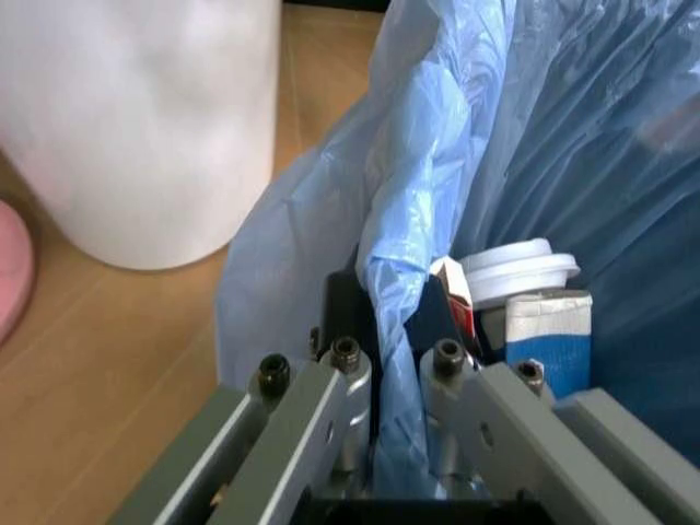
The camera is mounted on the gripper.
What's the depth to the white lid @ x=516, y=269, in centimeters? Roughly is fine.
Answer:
20 cm
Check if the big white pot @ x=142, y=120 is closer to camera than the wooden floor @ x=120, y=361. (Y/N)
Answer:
Y
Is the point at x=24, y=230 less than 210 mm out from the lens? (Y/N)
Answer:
N
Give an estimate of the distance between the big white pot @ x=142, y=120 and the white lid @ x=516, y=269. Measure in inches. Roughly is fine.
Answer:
12 in
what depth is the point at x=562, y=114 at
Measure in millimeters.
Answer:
185 mm
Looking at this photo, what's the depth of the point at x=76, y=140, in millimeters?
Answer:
325 mm
